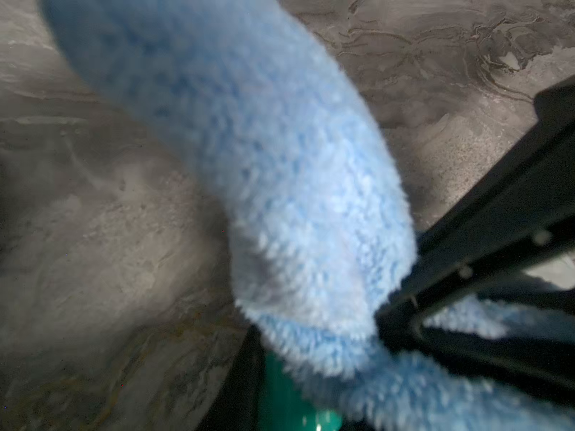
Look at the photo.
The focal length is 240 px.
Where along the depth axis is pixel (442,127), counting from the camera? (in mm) 153
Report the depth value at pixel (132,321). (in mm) 97
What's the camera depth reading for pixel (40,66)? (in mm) 117
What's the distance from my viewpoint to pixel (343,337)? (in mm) 62
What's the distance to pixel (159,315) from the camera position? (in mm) 98
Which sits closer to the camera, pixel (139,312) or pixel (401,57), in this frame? pixel (139,312)
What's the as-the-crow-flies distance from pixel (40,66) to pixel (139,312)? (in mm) 116
